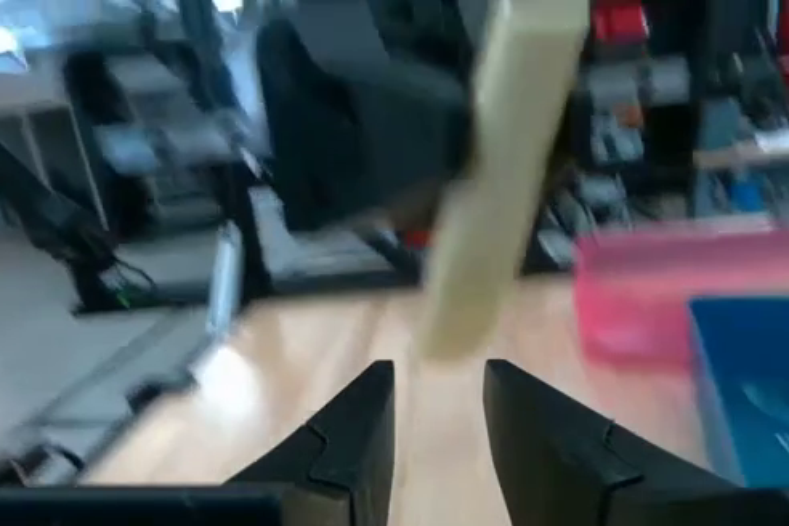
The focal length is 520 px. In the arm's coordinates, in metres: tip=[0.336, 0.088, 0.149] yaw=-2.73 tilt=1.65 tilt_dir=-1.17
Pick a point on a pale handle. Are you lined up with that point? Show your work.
Pale handle: pixel (501, 178)
Where the gripper would land, going straight down: (437, 379)
Error right in the image ≈ 0.018 m
Error up in the image ≈ 0.001 m
Image right, in the arm's axes = (cos(yaw), sin(yaw)) = (cos(-2.73), sin(-2.73)) = (-0.916, -0.400)
Image up, in the arm's axes = (-sin(yaw), cos(yaw)) = (0.400, -0.916)
Move = error right × image right + error up × image up = 0.018 × (-0.916, -0.400) + 0.001 × (0.400, -0.916) = (-0.016, -0.008) m
Goal = tip + move = (0.336, 0.088) + (-0.016, -0.008) = (0.320, 0.080) m
Distance to move = √((-0.016)² + (-0.008)²) = 0.018 m
Lined up (within 0.02 m)? 0.018 < 0.02, so yes
